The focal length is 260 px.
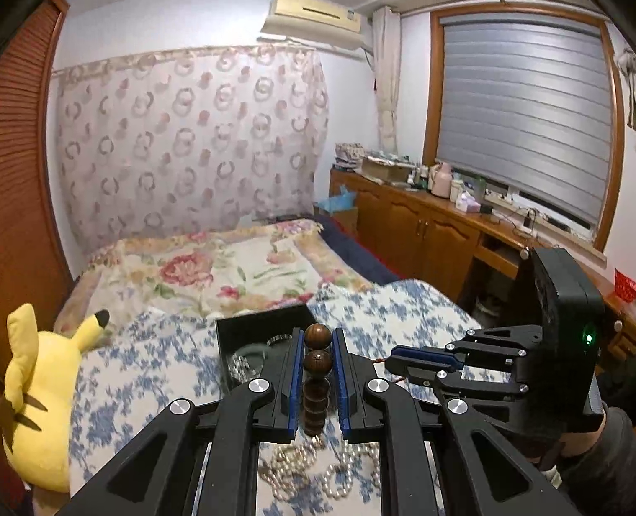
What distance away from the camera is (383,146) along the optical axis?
6.770 ft

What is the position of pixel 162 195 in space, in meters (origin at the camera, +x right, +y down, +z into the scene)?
(-1.209, -0.506, 1.706)

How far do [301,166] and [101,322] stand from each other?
197.8 centimetres

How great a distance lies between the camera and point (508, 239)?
1.039m

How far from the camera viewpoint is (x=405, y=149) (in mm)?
2012

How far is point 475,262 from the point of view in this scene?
1.271 metres

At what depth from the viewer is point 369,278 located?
1.081 metres

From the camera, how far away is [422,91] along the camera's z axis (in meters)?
1.686

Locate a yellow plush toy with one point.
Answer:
(38,389)

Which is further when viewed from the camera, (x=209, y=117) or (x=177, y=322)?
(x=209, y=117)

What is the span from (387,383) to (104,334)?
0.874m

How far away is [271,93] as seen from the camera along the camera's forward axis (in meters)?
1.766

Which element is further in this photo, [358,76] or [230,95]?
[358,76]

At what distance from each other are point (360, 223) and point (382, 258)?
0.363 meters

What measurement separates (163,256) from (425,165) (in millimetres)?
1943

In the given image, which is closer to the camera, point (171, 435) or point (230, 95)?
point (171, 435)

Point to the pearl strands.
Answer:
(291, 463)

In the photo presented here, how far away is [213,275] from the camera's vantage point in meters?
1.021

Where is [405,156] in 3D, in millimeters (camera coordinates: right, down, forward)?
(755, -885, 2021)
